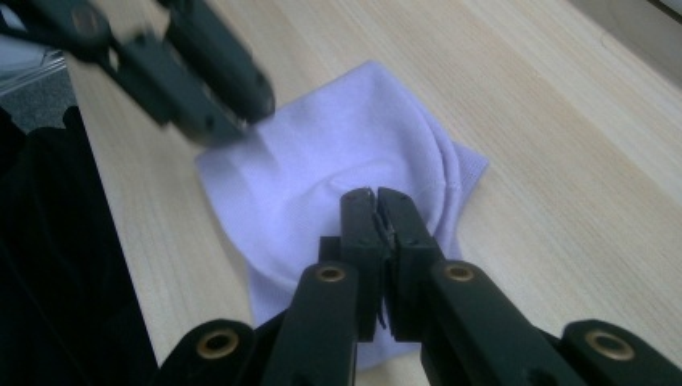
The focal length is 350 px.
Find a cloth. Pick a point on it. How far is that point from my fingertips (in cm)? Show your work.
Where the fingertips would meet: at (368, 213), depth ≈ 11.2 cm
Cloth: at (356, 137), depth ≈ 11.6 cm
Forward = object depth - fingertip depth = 11.6 - 11.2 = 0.4 cm
Right of the fingertips ≈ -0.4 cm
Down from the fingertips ≈ -2.5 cm
Straight-line distance = sqrt(forward^2 + right^2 + down^2) = sqrt(0.4^2 + (-0.4)^2 + (-2.5)^2) = 2.6 cm
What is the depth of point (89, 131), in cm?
15.7
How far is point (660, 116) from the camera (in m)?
0.146
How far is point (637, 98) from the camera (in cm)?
15.0
